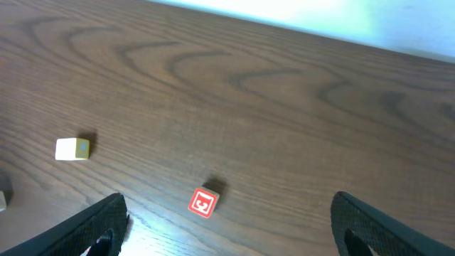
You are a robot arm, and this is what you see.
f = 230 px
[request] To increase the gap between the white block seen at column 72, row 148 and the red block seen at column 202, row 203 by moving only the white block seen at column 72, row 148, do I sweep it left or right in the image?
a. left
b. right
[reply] a
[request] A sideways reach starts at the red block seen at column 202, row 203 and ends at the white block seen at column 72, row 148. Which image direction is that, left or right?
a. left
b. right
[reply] a
